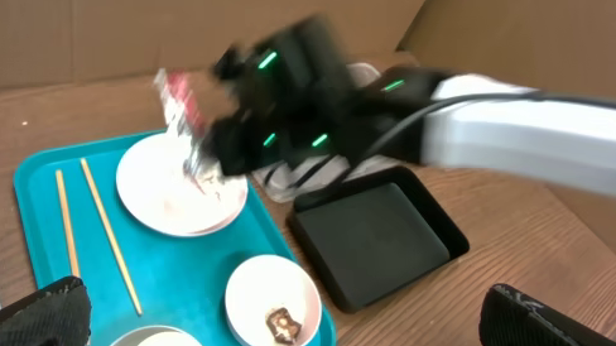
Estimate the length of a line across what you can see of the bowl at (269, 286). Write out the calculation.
True size ~ 12.1 cm
Edges: (225, 304), (321, 304)
Size in the image = 321 - 225 = 96 px
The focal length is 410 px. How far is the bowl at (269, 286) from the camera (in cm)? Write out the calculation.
Depth = focal length * true size / size in the image = 410 * 12.1 / 96 = 51.7 cm
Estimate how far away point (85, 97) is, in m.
0.670
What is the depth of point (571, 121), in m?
0.271
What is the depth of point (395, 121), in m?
0.312
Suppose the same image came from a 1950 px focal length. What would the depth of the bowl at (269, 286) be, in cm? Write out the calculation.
Depth = focal length * true size / size in the image = 1950 * 12.1 / 96 = 245.8 cm
